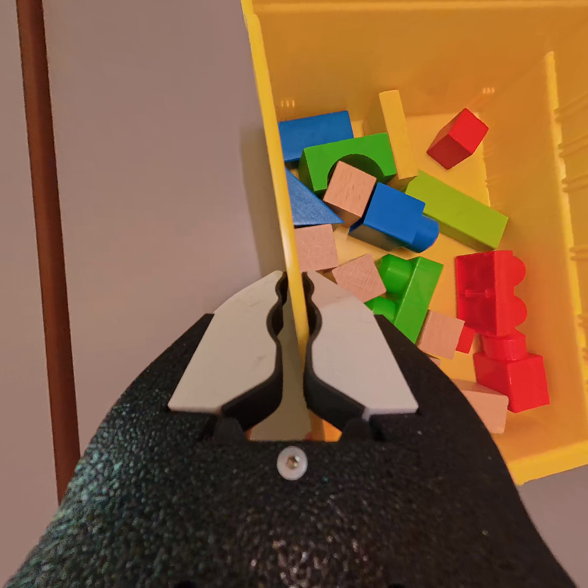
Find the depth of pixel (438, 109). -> Pixel (438, 109) appears at a camera distance of 19.6 centimeters.
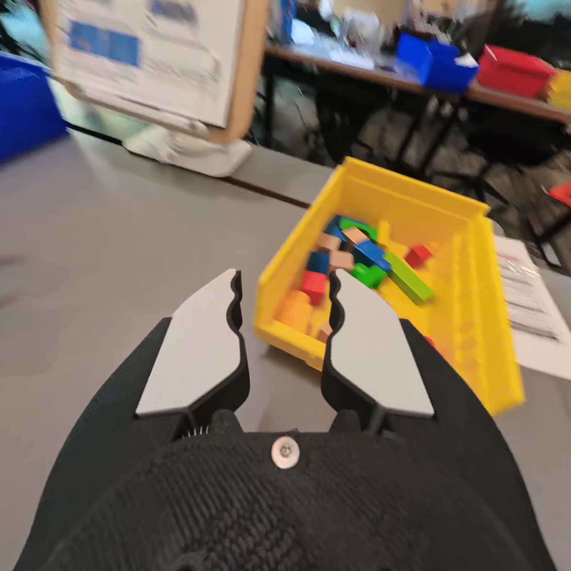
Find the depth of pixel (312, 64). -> Pixel (312, 64) appears at a camera distance of 134.9 centimeters.
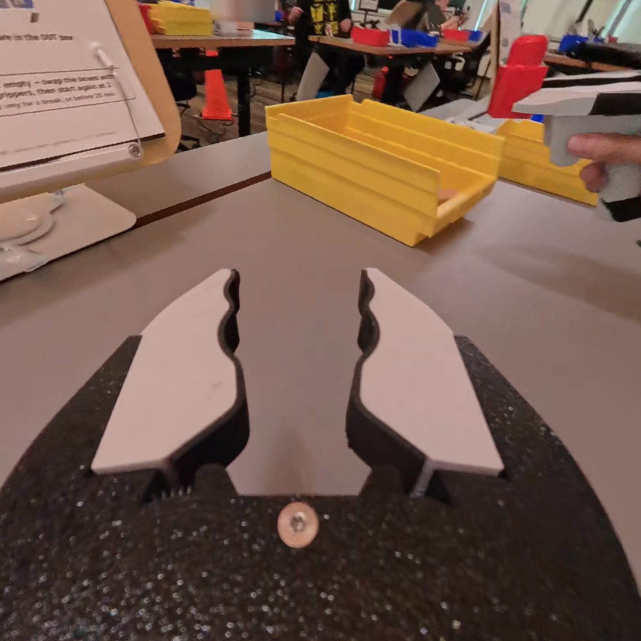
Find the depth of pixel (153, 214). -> Pixel (153, 214) appears at a camera distance of 40.6 centimeters.
